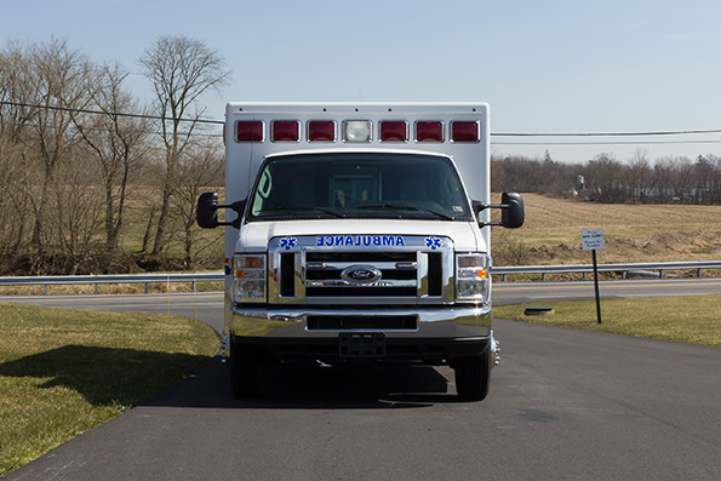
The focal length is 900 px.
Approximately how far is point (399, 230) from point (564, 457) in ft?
8.09

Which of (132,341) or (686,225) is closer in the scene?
(132,341)

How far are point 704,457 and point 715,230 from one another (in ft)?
186

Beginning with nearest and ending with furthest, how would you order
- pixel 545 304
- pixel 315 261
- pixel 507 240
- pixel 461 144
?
pixel 315 261 → pixel 461 144 → pixel 545 304 → pixel 507 240

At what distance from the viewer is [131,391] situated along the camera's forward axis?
925cm

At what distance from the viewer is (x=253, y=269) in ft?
24.8

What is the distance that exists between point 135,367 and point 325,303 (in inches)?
196

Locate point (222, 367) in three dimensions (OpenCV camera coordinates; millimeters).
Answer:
(-1707, 1572, 11180)

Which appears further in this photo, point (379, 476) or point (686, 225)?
point (686, 225)

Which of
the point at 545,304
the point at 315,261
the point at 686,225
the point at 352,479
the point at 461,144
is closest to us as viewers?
the point at 352,479

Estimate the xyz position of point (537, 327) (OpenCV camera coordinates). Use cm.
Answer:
(408, 201, 2085)

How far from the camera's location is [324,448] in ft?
20.3

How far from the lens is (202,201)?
8.63 m

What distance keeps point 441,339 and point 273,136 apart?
309 centimetres

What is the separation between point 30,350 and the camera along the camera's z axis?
13.9 meters

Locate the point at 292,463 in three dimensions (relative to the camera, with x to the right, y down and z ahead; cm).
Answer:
(-43, 142, 577)

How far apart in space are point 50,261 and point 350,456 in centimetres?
3935

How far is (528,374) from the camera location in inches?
412

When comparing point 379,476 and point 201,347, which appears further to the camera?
point 201,347

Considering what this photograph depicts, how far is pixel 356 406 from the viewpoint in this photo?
8.01 metres

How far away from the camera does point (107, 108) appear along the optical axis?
47986 mm

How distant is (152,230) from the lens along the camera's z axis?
4874cm

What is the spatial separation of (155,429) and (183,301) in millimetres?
24567
